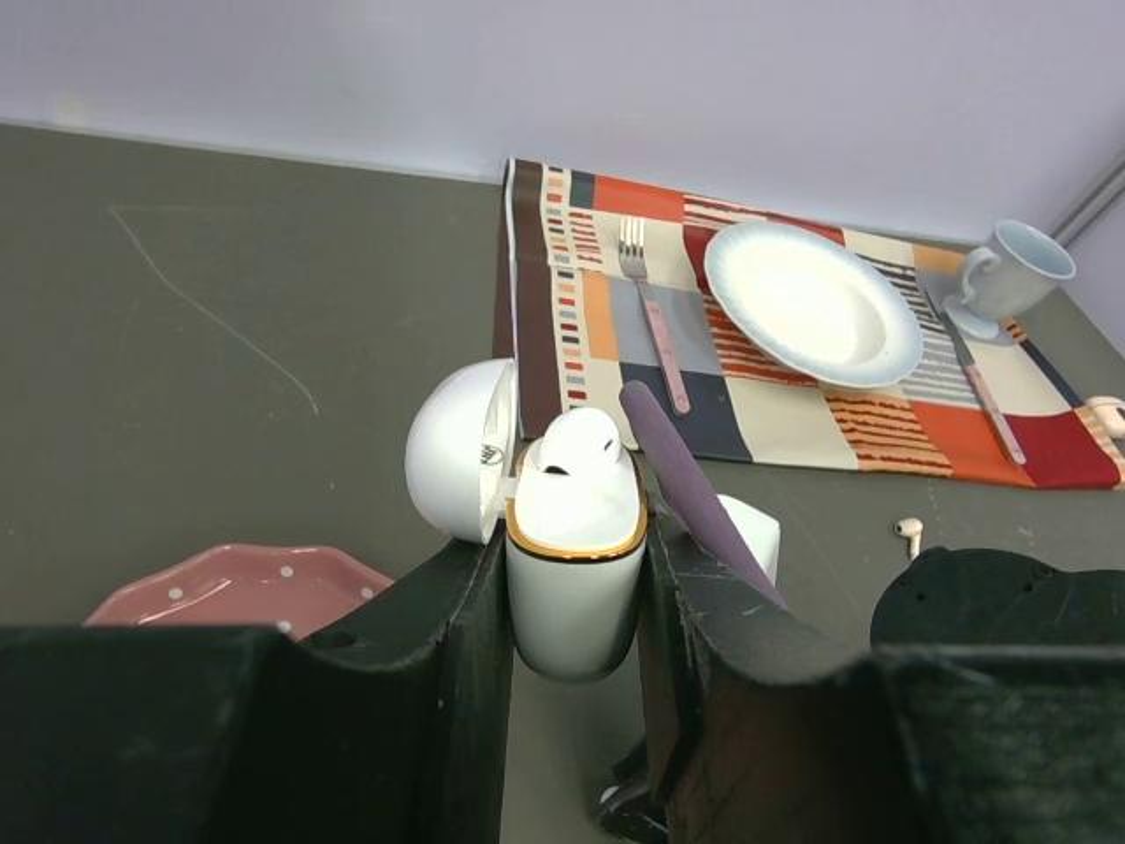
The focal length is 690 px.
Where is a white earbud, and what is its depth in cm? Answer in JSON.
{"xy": [580, 443], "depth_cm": 12.1}
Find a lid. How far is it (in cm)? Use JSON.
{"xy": [463, 431], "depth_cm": 10.2}
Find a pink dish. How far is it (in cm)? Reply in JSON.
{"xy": [299, 589], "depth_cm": 35.5}
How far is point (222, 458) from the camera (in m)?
0.403
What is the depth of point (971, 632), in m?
0.182
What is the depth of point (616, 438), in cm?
12.5
